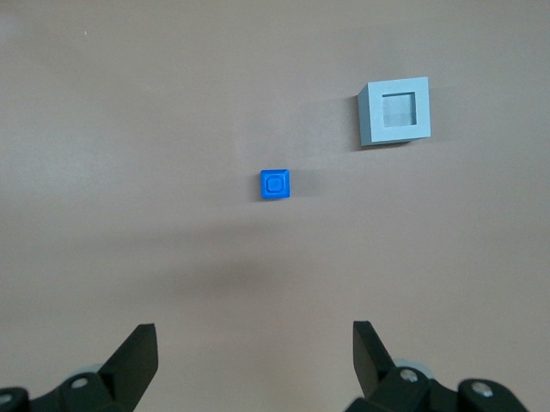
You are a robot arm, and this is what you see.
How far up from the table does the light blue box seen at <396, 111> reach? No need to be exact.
78 mm
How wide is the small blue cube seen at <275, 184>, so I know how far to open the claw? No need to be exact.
46 mm
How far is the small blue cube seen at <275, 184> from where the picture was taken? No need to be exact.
526 mm
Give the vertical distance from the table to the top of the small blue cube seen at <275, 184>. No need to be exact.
76 mm
